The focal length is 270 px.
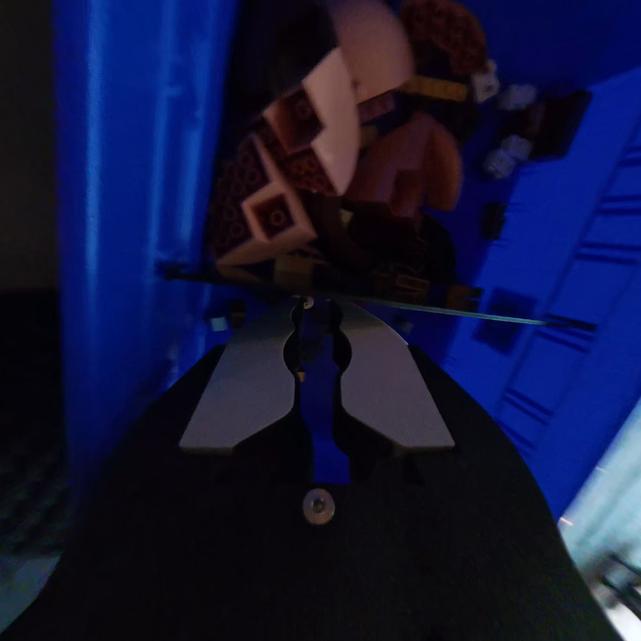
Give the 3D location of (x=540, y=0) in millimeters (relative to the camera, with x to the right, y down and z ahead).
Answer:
(91, -133, 112)

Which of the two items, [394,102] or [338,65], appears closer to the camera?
[338,65]

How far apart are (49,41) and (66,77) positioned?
131 mm

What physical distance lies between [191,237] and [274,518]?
9.5 centimetres

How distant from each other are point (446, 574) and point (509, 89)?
218 mm

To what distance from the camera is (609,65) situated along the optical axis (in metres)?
0.13

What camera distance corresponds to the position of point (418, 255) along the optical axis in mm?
169

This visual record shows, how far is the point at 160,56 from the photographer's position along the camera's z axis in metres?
0.06

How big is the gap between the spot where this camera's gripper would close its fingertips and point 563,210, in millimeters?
151

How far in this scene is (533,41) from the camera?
0.423 feet

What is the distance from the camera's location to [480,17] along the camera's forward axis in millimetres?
123

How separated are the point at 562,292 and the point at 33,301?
286 mm

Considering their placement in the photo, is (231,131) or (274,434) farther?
(231,131)

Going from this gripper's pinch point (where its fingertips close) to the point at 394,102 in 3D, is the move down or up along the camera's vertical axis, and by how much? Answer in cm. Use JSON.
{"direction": "up", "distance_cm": 10.6}

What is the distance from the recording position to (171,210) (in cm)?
8.2

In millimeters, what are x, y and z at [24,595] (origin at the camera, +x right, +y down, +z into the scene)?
(-225, 209, 204)

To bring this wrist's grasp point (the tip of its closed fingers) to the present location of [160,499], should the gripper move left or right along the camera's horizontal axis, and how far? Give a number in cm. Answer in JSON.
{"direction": "left", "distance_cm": 3.1}

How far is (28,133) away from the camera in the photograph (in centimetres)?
12.3

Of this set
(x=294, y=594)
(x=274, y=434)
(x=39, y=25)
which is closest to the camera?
(x=294, y=594)

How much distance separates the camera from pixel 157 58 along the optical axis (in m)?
0.06

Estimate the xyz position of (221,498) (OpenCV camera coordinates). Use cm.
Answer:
(-1.8, 3.3, 5.0)

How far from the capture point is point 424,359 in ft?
0.29

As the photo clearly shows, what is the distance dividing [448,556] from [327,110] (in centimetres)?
13.7

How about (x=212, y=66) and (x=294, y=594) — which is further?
(x=212, y=66)

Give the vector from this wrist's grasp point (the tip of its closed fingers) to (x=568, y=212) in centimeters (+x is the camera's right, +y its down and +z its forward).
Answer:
(14.2, -5.1, 0.9)

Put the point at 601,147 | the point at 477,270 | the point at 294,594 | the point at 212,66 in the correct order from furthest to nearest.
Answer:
the point at 477,270, the point at 601,147, the point at 212,66, the point at 294,594

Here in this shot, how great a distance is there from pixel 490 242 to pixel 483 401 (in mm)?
111
